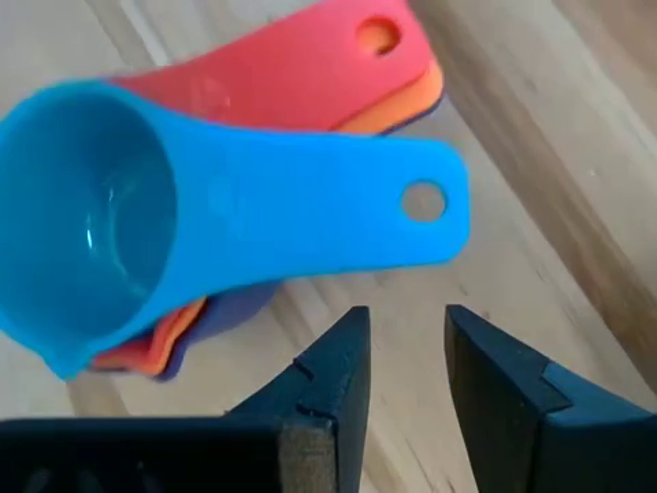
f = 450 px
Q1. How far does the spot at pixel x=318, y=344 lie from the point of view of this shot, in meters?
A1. About 0.082 m.

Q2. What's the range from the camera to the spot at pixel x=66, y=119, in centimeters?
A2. About 13.3 cm.

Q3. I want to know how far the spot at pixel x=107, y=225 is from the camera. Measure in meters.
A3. About 0.156 m.

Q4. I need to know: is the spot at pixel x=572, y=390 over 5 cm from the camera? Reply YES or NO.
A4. YES.

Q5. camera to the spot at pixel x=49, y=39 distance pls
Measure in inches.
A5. About 8.5 in.

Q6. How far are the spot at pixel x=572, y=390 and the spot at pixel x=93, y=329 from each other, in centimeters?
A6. About 12.2 cm.

